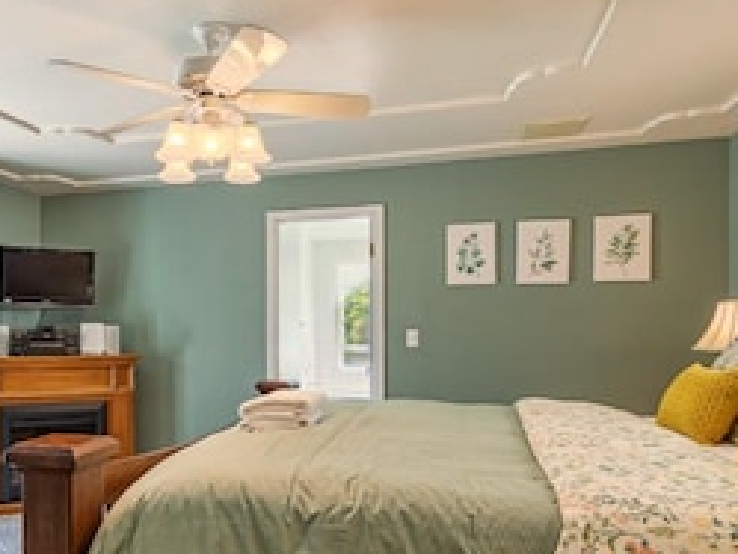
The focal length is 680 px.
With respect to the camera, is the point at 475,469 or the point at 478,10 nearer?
the point at 475,469

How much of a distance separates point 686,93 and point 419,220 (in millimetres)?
1607

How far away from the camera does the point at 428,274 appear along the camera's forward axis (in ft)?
15.8

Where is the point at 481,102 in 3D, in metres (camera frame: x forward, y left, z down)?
(3.80, -0.49, -0.85)

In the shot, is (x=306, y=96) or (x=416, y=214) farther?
(x=416, y=214)

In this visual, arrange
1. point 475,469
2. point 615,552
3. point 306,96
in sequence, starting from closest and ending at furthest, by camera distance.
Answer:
point 615,552 → point 475,469 → point 306,96

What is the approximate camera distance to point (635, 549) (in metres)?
1.31

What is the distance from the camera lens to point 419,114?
3.88m

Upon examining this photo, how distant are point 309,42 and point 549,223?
236 centimetres

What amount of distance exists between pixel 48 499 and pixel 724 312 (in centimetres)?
315

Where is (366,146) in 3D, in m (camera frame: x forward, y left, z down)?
(4.46, 0.09, -0.77)

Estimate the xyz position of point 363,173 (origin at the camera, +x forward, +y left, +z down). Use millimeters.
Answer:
(4894, 121, -673)

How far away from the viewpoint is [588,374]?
467 cm

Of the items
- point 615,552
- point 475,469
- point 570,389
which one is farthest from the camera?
point 570,389

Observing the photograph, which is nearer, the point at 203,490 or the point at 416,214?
the point at 203,490

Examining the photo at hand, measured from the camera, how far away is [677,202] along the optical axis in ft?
15.4

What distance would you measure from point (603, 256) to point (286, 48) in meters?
2.71

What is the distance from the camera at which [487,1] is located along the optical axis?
2.70m

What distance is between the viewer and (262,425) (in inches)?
88.5

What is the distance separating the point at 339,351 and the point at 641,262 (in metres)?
3.16

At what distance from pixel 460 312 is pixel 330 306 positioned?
8.58 feet

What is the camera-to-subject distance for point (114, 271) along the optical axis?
5.05 m

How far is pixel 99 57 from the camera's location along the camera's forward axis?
2.81 meters
